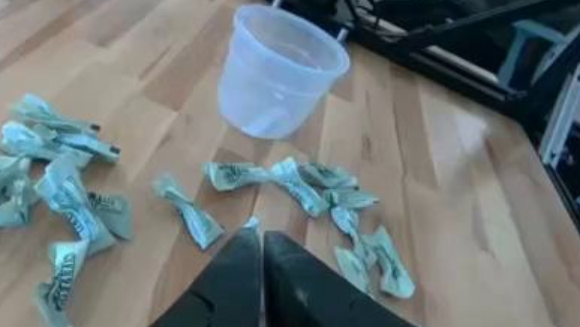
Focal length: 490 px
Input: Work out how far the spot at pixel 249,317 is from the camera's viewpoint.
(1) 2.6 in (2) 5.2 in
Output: (1)
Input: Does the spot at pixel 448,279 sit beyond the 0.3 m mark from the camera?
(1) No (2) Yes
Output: (2)
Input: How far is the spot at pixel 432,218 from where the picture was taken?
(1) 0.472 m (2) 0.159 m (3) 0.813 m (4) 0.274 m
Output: (1)
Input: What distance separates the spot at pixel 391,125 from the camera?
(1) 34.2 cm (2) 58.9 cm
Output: (2)
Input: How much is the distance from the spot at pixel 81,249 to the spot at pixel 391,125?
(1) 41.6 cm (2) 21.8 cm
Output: (1)
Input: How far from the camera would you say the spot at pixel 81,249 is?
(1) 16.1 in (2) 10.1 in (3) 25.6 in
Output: (2)
